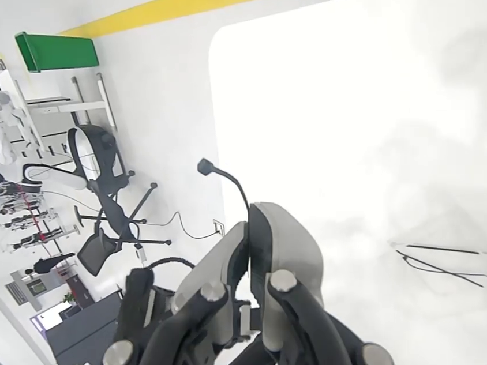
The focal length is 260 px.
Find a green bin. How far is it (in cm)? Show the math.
Pixel: (41, 53)
Edge pixels: (55, 68), (58, 36)
Span in pixels = √((58 − 55)² + (68 − 36)²) = 32 px
Actual span ≈ 23.4 cm
Depth = focal length × actual span ÷ span in pixels = 260 × 23.4 ÷ 32 = 190.1 cm
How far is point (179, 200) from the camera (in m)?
2.171
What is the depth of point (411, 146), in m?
0.276
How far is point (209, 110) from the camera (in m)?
1.461
